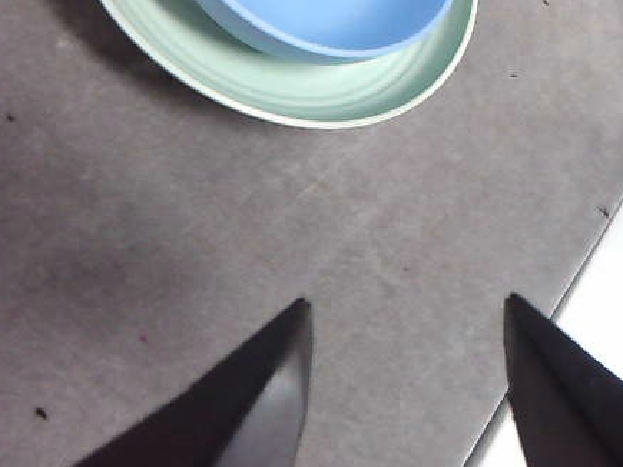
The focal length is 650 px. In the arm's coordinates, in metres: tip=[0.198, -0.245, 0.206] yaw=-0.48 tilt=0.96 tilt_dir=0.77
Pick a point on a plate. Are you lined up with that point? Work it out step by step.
Plate: at (156, 16)
Where the gripper would land if lowered straight down: (235, 441)
Offset right in the image ≈ -0.066 m
Offset up in the image ≈ 0.183 m
Image right, in the arm's axes = (cos(yaw), sin(yaw)) = (cos(-0.48), sin(-0.48)) = (0.887, -0.462)
Image up, in the arm's axes = (-sin(yaw), cos(yaw)) = (0.462, 0.887)
Move = offset right * image right + offset up * image up = -0.066 * (0.887, -0.462) + 0.183 * (0.462, 0.887) = (0.026, 0.193) m
New position = tip + move = (0.198, -0.245) + (0.026, 0.193) = (0.224, -0.052) m
Length of the move = sqrt(0.026^2 + 0.193^2) = 0.195 m
Lined up (within 0.02 m)? 0.195 >= 0.02, so no
